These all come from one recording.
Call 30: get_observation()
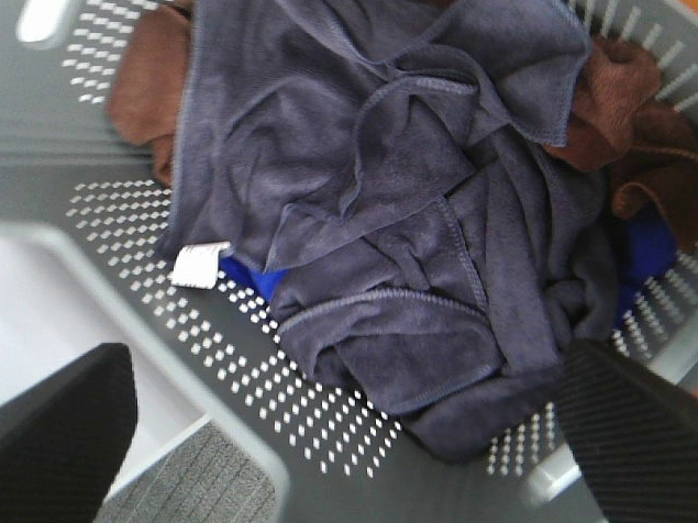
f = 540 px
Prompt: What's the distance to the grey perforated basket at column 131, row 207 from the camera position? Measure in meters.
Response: About 0.364 m

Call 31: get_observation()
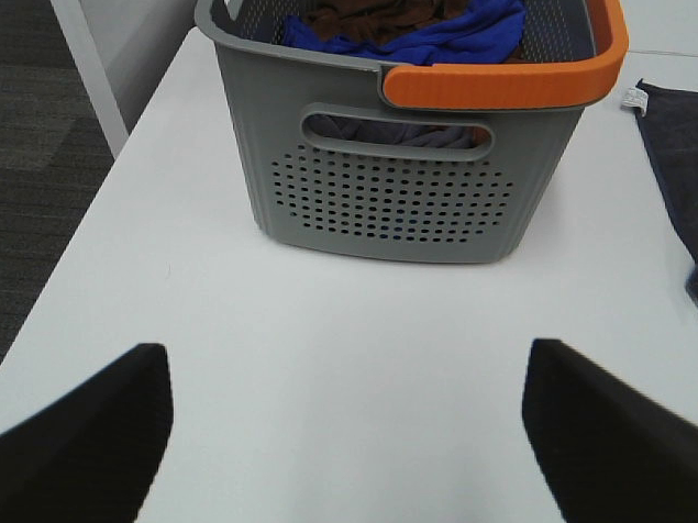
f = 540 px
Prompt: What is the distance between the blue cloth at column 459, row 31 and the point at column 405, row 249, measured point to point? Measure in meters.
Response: About 0.270 m

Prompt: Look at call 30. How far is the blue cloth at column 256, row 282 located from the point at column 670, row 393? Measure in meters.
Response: About 0.297 m

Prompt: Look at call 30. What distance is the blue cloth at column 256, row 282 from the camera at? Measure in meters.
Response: About 0.367 m

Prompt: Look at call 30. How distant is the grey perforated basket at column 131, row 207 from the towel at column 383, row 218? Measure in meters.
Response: About 0.169 m

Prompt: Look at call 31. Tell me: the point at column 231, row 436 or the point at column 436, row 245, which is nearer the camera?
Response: The point at column 231, row 436

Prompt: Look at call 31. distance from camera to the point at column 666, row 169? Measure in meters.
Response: About 0.533 m

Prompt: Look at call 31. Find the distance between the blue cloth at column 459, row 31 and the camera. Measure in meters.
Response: About 0.559 m

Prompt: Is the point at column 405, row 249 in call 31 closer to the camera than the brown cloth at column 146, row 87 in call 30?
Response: No

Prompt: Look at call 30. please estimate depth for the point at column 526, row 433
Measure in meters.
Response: About 0.285 m

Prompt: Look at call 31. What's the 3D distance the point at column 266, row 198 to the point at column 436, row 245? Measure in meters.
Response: About 0.138 m

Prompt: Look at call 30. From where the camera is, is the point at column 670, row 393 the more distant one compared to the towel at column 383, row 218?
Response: No

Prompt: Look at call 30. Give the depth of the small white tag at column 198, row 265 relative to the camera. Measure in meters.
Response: About 0.329 m

